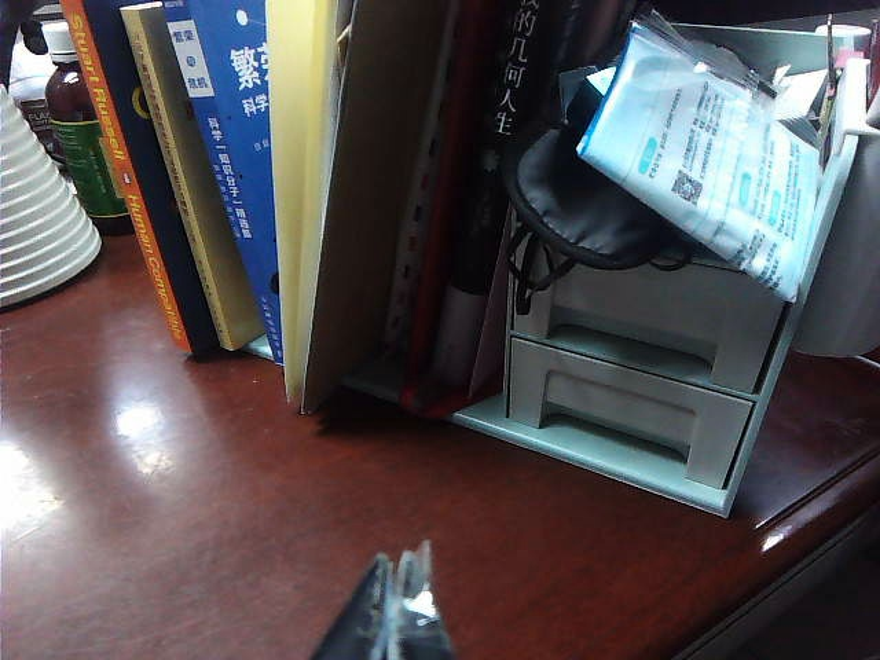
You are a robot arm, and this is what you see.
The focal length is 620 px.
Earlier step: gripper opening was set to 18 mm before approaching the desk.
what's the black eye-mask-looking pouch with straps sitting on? It's on top of the small drawer unit at the end of the book rack.
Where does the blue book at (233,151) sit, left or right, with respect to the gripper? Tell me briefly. The blue book at (233,151) is positioned to the gripper's left.
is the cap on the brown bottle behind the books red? No, the cap is white.
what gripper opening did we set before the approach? 18 mm
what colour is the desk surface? Reddish brown
